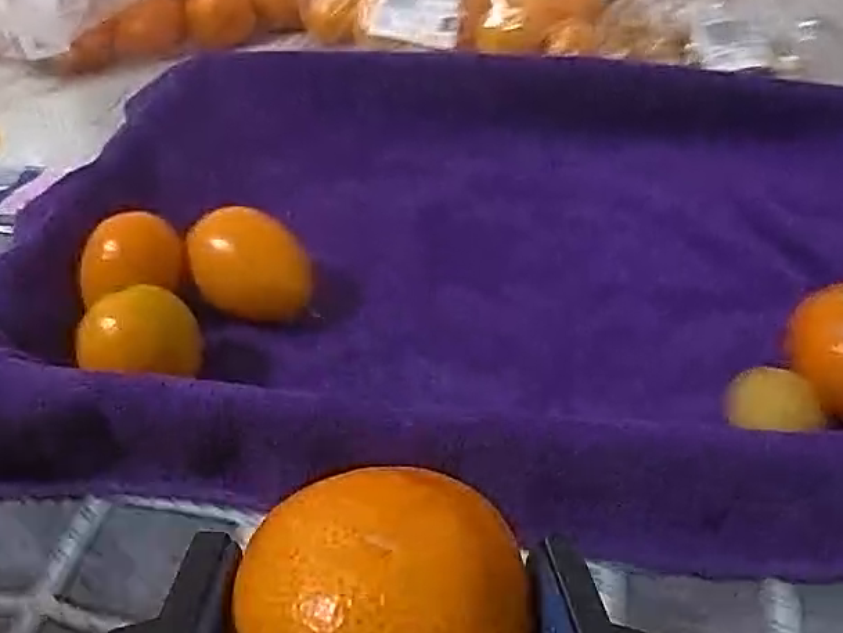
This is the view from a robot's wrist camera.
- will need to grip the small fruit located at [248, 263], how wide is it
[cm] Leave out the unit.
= 3.5
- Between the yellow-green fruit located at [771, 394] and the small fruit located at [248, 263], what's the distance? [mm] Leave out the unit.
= 146
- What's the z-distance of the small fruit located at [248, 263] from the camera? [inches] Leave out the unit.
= 9.5
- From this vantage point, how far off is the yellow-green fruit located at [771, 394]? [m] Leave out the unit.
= 0.195
